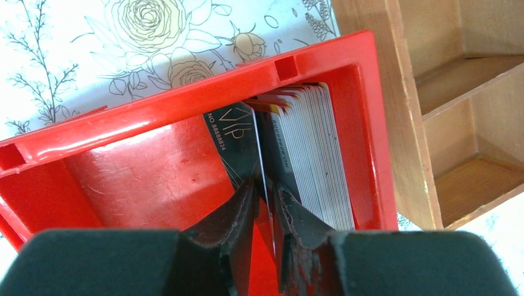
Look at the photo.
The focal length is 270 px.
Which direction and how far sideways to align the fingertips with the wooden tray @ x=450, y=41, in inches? right 5.2 in
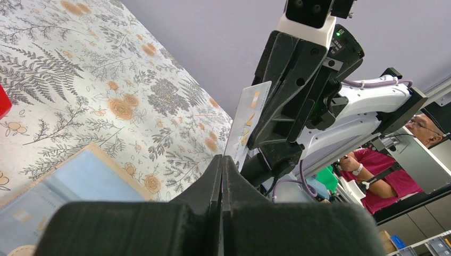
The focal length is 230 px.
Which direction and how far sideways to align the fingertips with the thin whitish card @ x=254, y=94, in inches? right 0.8 in
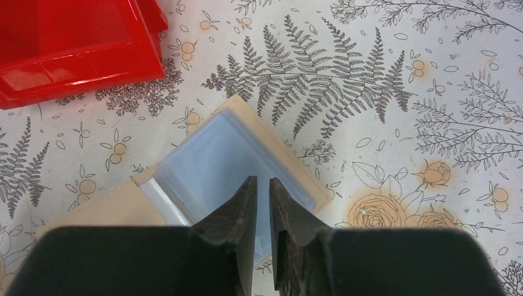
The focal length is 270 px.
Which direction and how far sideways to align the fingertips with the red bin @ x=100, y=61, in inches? left 4.2 in
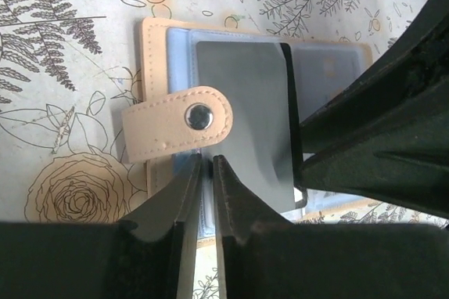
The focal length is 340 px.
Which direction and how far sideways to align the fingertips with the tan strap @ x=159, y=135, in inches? left 0.8 in
